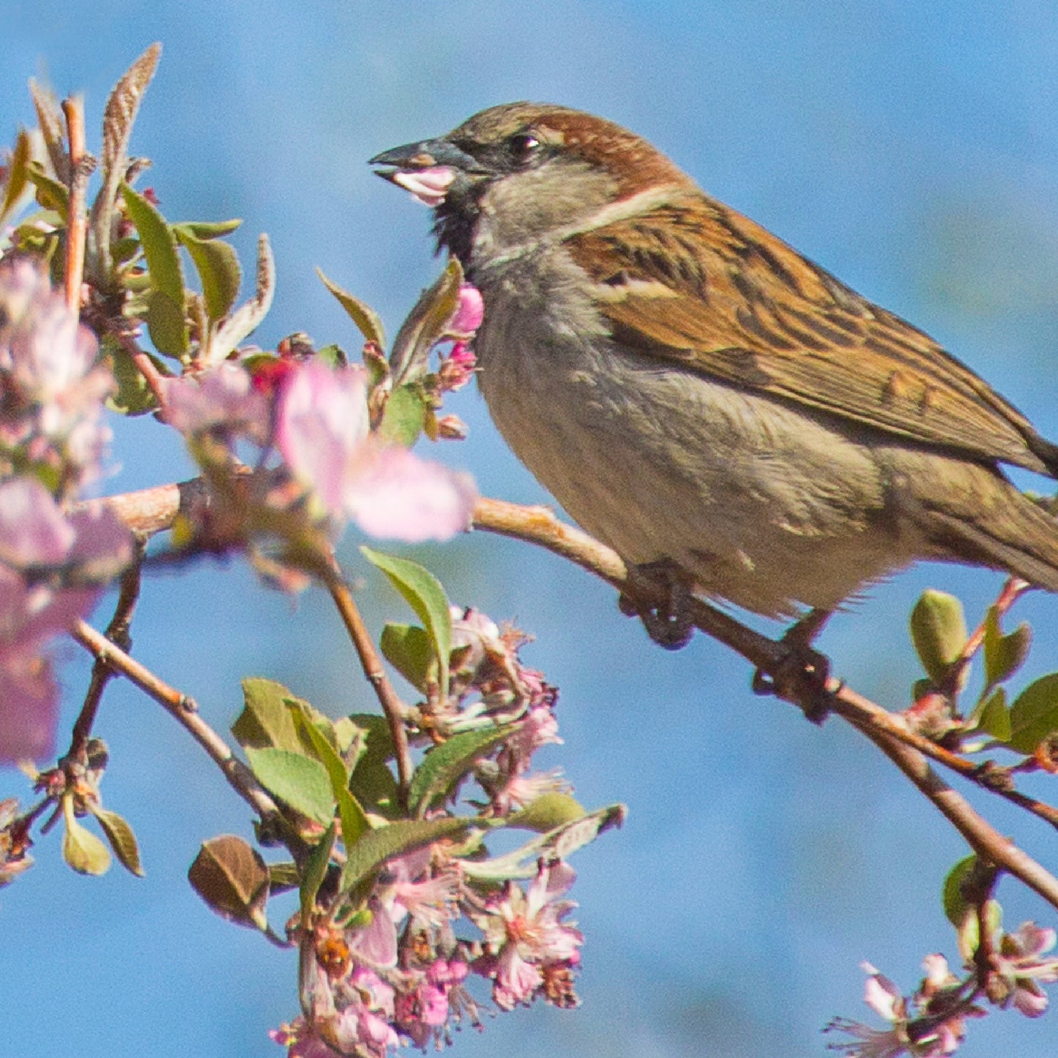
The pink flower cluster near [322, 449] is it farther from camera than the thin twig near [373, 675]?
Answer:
No
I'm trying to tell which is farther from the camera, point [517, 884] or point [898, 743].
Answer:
Point [898, 743]
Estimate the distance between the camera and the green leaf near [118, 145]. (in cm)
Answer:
33 centimetres
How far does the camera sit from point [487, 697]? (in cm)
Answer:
33 centimetres
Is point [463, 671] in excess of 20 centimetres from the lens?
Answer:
Yes
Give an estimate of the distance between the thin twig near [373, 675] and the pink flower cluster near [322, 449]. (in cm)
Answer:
9 centimetres
